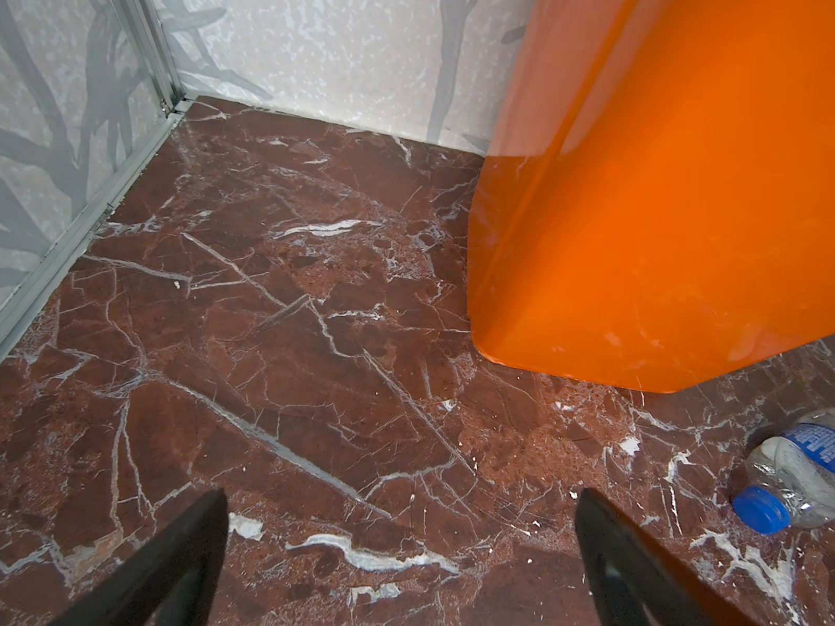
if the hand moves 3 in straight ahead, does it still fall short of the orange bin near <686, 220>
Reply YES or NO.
YES
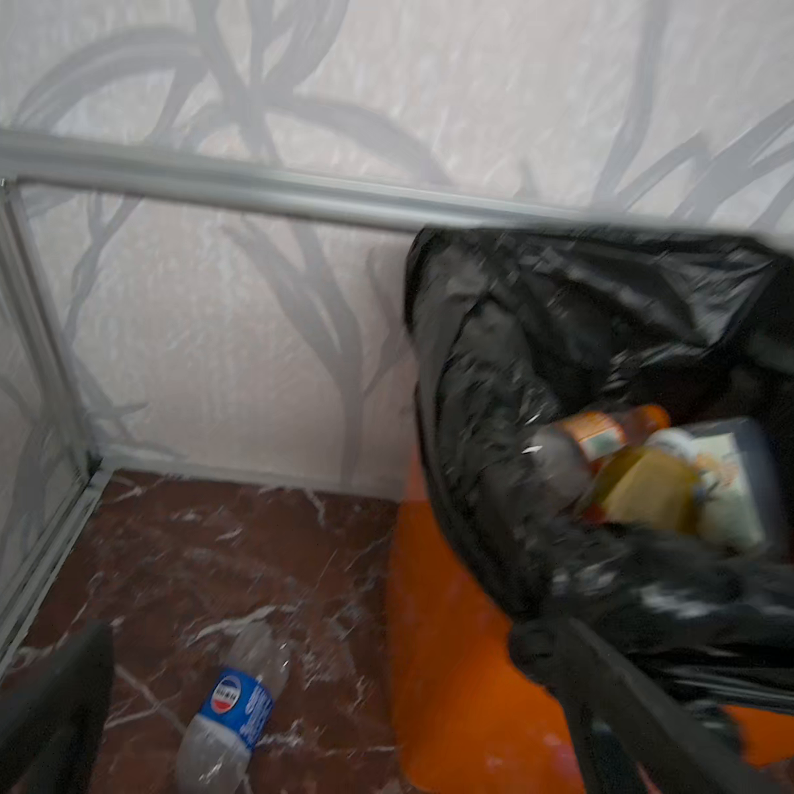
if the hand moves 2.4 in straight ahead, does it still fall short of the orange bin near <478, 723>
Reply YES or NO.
YES
